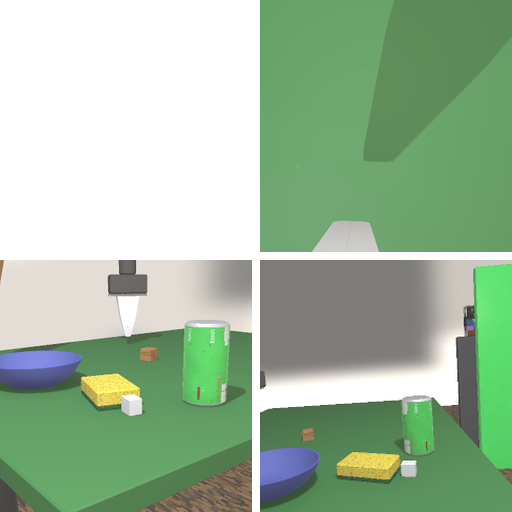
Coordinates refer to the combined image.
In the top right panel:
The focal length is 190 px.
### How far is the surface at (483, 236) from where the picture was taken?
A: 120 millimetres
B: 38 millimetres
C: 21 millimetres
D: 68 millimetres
A

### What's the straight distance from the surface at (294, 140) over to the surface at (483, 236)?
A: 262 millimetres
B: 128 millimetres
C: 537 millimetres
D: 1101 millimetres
B

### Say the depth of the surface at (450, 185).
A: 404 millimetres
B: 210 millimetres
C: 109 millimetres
C

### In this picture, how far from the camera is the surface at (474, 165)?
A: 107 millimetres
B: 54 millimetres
A

